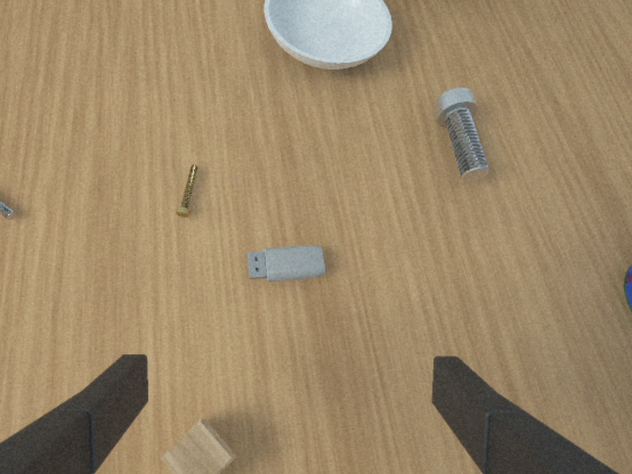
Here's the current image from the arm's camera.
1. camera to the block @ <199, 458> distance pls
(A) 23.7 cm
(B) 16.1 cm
(B)
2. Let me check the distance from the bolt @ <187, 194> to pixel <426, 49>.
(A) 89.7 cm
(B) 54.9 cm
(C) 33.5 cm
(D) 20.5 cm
(D)
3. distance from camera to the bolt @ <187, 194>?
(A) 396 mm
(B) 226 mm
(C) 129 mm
(B)
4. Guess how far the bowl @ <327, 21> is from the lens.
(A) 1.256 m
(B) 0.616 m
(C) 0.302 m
(C)
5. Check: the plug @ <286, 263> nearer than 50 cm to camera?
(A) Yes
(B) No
(A)
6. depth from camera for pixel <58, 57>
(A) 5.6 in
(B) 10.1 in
(B)
